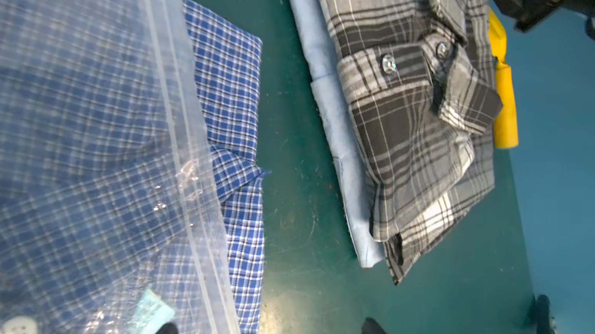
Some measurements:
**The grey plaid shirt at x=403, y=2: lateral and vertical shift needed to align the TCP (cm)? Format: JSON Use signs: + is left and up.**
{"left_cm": -10.6, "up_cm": 10.1}

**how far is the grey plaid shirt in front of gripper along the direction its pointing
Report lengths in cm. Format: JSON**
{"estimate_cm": 17.6}

